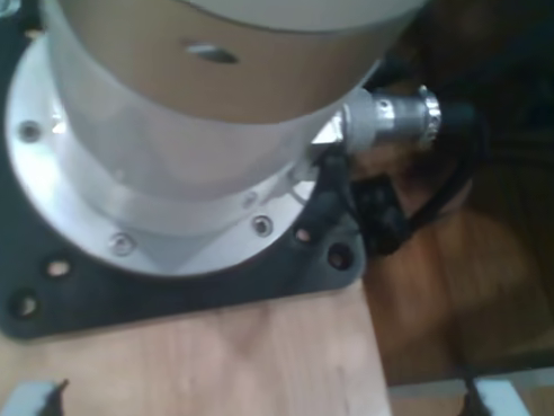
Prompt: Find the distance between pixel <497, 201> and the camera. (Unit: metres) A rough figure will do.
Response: 1.23 metres

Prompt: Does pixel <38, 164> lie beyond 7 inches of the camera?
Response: yes

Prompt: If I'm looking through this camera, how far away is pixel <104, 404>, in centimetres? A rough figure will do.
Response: 25 centimetres

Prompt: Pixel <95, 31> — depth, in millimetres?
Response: 123 millimetres

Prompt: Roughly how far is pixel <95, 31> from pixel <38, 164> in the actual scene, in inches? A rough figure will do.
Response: 6 inches

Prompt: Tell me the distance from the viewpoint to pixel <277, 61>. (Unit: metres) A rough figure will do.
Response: 0.11 metres

